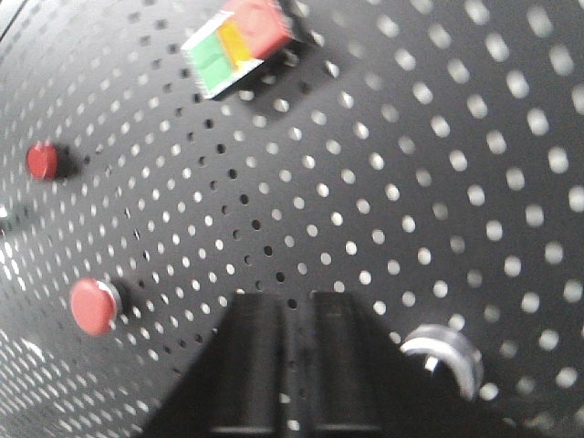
Q: Work out how far the spot at pixel (498, 119) is from the camera's viewpoint. Measure in centimeters.
A: Close to 17.8 cm.
Q: what is distance of the black pegboard at (439, 164) to the camera
Measure in centimeters.
A: It's roughly 19.2 cm from the lens.
Q: Find a red-yellow-green block. Give the pixel, then the depth in centimeters.
A: (239, 41), 22.2 cm
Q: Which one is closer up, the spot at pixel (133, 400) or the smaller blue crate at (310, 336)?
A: This image doesn't seem to have a smaller blue crate in it.
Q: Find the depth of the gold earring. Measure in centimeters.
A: I can't answer that: there isn't a gold earring in the photo.
